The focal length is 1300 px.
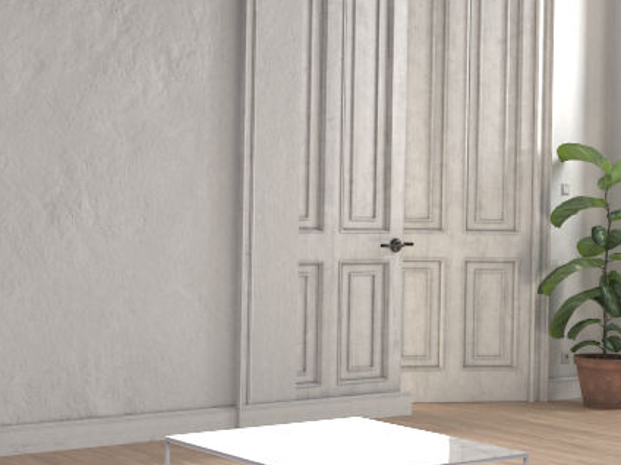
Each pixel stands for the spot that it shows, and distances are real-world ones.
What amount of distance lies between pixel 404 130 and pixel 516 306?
1.45m

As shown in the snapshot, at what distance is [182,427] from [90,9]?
2154mm

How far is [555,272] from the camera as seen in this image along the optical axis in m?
7.95

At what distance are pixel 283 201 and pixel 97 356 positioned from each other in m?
1.37

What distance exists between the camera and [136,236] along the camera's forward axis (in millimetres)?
6458

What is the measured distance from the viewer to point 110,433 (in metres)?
6.36

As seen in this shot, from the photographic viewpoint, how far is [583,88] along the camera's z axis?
27.9ft

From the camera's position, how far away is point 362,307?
7.44 metres

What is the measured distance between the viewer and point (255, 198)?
691 centimetres

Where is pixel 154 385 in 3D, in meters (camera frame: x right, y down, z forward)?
(-0.79, 0.77, 6.54)

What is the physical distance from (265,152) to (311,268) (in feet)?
2.36

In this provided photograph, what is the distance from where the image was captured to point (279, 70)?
22.9ft

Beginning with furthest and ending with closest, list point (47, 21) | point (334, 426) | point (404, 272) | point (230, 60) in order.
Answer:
point (404, 272) → point (230, 60) → point (47, 21) → point (334, 426)

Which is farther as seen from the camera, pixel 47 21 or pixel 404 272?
pixel 404 272

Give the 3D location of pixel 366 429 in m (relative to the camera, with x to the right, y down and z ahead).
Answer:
(0.20, 0.70, 4.61)

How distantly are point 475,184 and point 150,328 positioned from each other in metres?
2.59

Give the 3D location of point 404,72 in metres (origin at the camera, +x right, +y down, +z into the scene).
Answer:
(0.55, -0.93, 7.58)

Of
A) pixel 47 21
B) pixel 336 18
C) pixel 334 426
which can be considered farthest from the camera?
pixel 336 18

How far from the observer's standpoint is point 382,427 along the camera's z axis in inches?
183

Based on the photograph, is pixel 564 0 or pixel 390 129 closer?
pixel 390 129

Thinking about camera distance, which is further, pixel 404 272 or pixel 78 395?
pixel 404 272

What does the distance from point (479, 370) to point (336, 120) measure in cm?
197

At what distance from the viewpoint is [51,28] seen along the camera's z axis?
6.15m
